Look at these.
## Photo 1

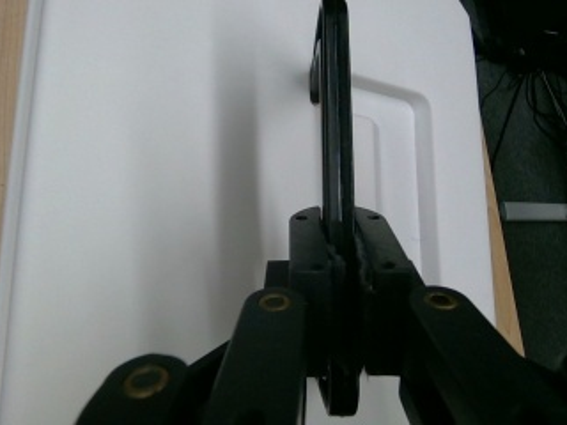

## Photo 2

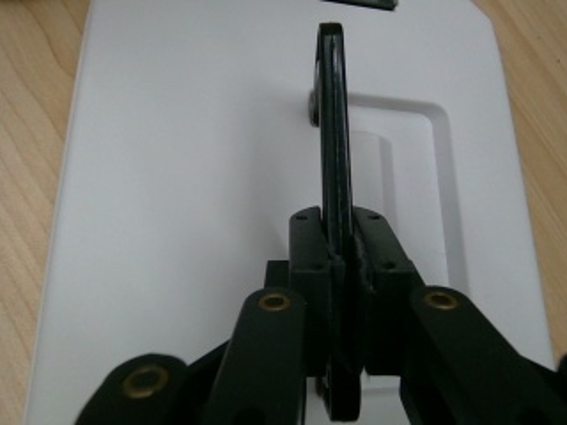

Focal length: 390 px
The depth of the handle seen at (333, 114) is 0.10 meters.
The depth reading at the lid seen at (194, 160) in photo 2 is 0.16 meters.
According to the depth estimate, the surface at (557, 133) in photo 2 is 0.20 meters from the camera.
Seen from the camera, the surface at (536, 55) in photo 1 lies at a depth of 1.42 meters.
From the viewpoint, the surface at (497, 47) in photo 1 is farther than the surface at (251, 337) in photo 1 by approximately 1.33 meters.
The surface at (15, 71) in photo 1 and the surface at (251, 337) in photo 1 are 0.30 meters apart.
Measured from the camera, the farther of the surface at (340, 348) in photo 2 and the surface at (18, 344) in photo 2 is the surface at (18, 344) in photo 2.
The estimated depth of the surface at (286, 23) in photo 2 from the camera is 0.19 meters.
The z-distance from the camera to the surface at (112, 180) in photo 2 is 0.16 meters.
